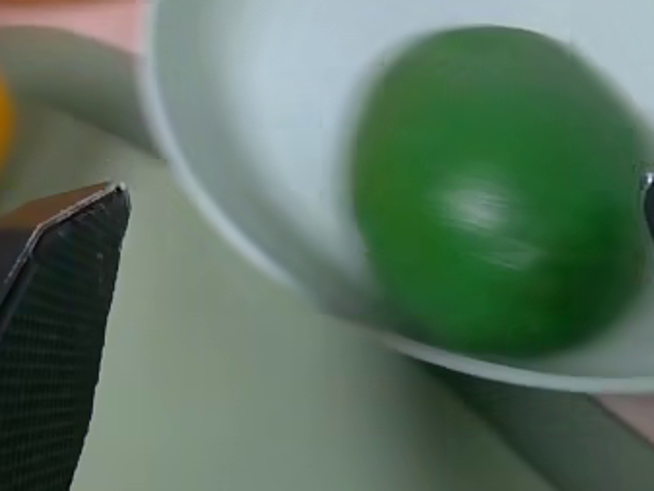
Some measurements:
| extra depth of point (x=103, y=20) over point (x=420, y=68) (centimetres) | 7 |
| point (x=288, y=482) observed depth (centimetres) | 15 |
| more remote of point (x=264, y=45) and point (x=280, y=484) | point (x=264, y=45) |
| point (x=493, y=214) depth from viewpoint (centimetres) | 12 |
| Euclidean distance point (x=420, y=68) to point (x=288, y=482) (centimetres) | 8 |
